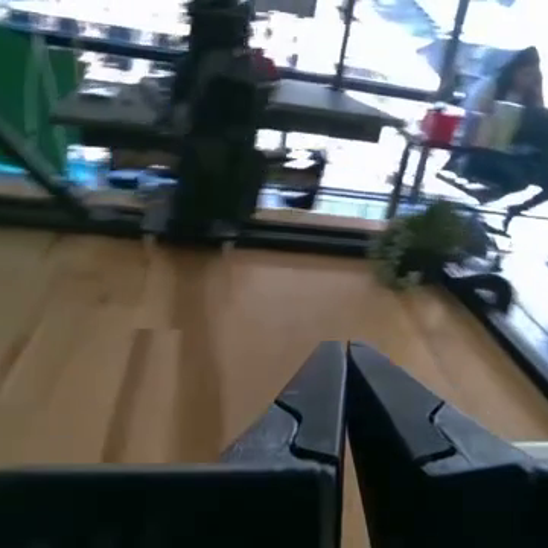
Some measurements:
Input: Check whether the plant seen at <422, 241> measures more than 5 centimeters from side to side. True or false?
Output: True
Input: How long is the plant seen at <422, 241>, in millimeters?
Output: 130 millimeters
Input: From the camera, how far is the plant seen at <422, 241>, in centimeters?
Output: 66.3 centimeters
